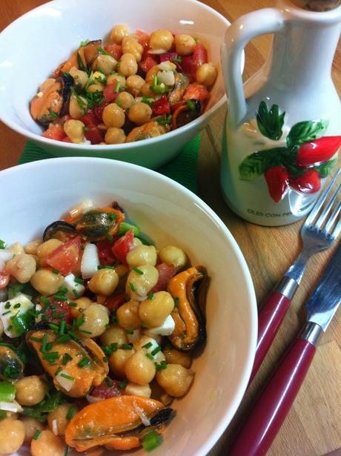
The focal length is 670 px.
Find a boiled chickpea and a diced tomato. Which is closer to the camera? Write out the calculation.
Boiled chickpea: at (175, 380), depth ≈ 26.5 cm
Diced tomato: at (65, 256), depth ≈ 29.3 cm
Compare the depths: 26.5 < 29.3
Answer: boiled chickpea
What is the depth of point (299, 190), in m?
0.309
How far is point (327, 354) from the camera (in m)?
0.303
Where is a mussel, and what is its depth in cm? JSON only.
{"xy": [189, 308], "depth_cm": 27.7}
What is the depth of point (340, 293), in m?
0.304
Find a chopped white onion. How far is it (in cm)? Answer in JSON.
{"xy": [90, 261], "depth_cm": 29.5}
